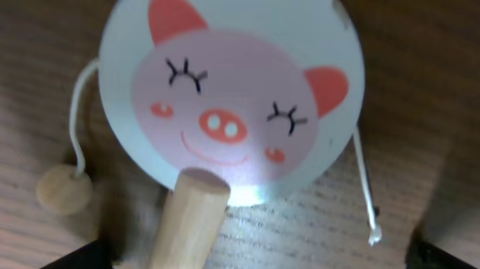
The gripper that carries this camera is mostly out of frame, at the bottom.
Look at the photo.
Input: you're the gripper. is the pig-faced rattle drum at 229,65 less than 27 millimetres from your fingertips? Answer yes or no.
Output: No.
